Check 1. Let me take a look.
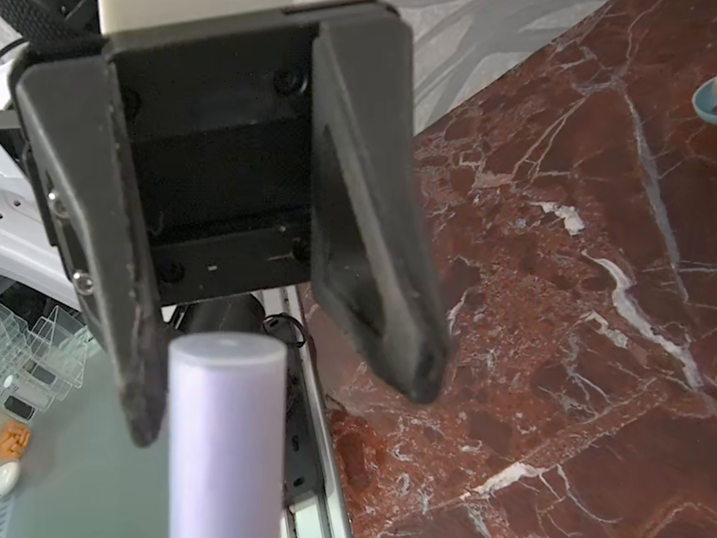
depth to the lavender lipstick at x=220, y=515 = 2.7 inches.
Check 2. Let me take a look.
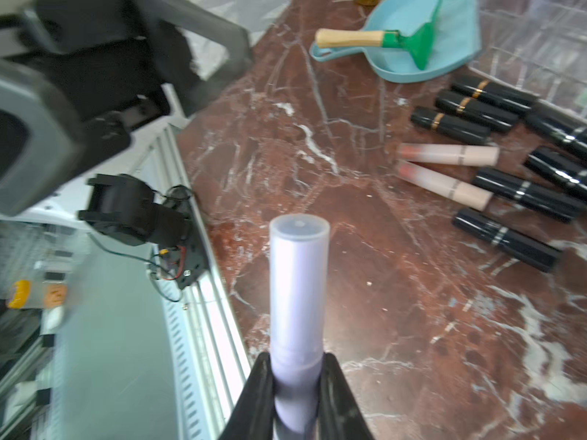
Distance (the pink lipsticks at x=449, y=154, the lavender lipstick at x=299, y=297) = 10.2 inches.
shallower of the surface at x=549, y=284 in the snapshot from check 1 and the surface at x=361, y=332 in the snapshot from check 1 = The surface at x=361, y=332 in the snapshot from check 1.
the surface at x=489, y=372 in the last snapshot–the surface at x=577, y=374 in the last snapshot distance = 2.1 inches.
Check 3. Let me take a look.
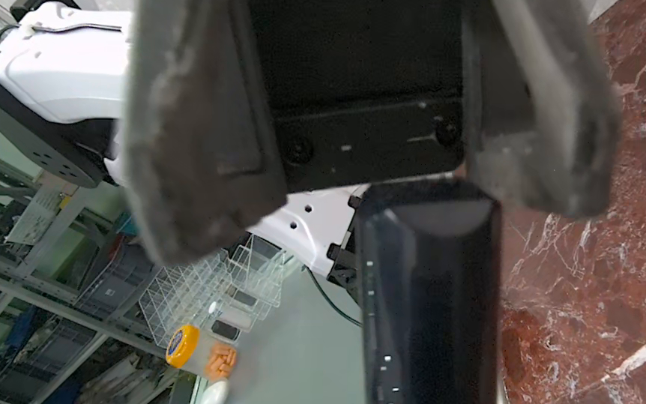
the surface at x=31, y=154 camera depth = 16.2 inches.
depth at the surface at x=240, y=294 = 34.5 inches.
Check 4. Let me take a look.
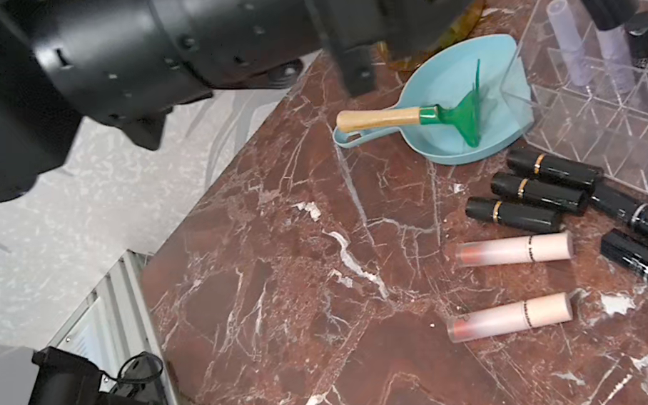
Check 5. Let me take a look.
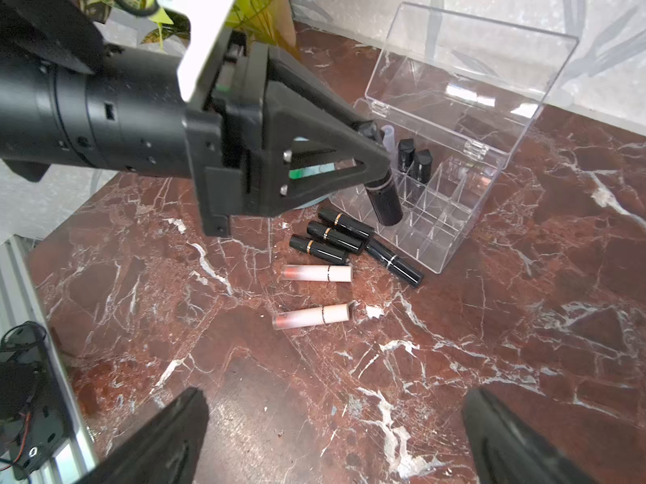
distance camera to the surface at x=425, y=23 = 11.4 inches.
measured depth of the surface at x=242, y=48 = 6.0 inches.
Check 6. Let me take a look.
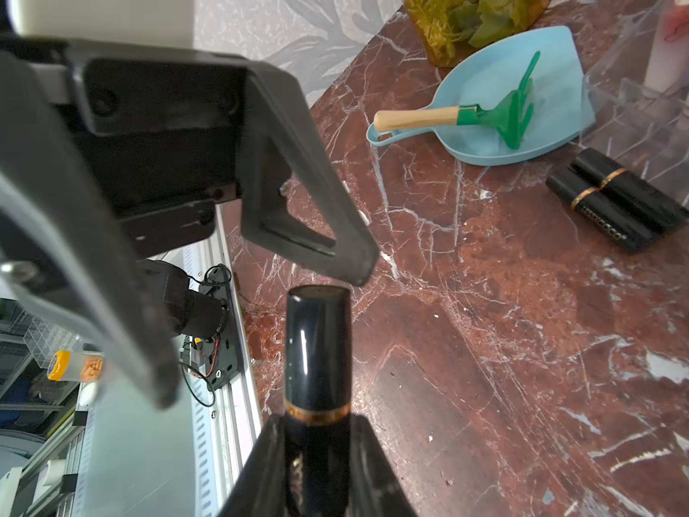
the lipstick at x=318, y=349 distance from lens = 3.0 inches.
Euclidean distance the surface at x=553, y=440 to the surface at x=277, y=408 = 10.4 inches.
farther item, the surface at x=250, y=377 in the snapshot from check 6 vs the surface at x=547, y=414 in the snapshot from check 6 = The surface at x=250, y=377 in the snapshot from check 6.
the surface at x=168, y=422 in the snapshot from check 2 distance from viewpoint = 14.0 inches.
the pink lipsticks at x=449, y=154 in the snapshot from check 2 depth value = 10.0 inches.
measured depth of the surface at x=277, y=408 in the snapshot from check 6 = 13.6 inches.
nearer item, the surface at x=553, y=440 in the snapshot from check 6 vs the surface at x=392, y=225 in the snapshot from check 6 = The surface at x=553, y=440 in the snapshot from check 6.
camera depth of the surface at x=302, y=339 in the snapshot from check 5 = 12.9 inches.
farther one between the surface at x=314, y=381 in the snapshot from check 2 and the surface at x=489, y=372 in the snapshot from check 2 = The surface at x=489, y=372 in the snapshot from check 2.
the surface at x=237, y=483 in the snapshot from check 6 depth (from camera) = 2.5 inches.
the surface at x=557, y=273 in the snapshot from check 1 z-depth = 18.6 inches.
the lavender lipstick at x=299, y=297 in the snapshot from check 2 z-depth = 2.6 inches.
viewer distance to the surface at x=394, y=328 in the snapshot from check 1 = 3.9 inches.
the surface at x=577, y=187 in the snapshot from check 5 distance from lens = 12.5 inches.
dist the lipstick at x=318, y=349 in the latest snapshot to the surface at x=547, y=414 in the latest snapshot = 8.9 inches.
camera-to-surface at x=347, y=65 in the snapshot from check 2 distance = 15.1 inches.
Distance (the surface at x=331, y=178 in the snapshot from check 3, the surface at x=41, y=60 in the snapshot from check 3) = 10.7 inches.
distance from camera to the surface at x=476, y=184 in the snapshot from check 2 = 9.4 inches.
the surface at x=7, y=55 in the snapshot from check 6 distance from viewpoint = 2.2 inches.
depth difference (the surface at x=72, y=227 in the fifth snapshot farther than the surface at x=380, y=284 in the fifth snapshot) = 7.6 inches.
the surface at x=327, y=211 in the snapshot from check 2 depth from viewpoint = 12.9 inches.
